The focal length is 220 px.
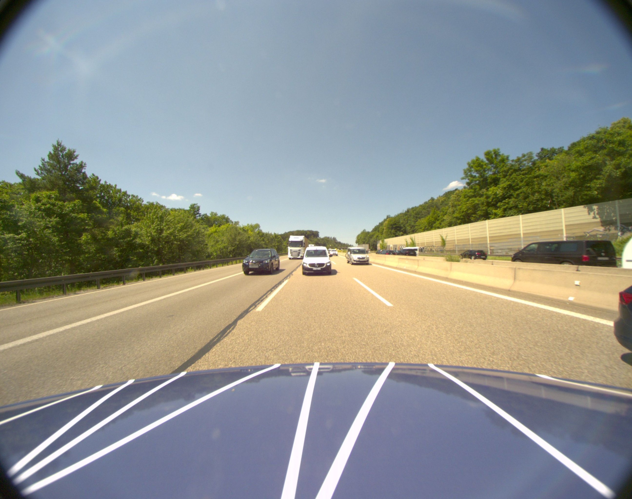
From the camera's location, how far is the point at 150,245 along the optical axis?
73.0 feet

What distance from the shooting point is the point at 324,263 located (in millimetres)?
14195

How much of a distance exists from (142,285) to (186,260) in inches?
719

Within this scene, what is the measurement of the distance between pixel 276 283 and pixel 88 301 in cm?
690

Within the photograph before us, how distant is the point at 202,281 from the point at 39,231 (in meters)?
9.92

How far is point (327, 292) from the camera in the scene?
28.6 feet

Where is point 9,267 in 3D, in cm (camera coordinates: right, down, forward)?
(-1744, 89, 1256)

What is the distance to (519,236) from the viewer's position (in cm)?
3163

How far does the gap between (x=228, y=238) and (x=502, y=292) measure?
40431mm

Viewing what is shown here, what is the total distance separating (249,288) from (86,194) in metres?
19.2

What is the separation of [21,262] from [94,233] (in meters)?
6.72

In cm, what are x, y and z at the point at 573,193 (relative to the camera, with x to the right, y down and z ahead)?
(3124, -716, 2707)

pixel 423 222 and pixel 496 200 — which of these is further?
pixel 423 222

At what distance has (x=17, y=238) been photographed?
1180 cm

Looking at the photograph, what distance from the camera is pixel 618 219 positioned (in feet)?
79.9

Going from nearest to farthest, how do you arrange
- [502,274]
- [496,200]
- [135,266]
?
[502,274] < [135,266] < [496,200]

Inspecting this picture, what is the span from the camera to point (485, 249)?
117ft

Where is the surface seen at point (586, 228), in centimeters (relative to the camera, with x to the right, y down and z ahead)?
(3191, -275, 2633)

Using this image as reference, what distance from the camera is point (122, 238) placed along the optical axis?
20.0m

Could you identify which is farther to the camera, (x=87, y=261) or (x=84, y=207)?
(x=84, y=207)

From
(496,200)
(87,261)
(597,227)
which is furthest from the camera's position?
(496,200)

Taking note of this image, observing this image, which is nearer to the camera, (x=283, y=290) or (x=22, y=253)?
(x=283, y=290)

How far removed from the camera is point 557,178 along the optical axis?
34.4 metres
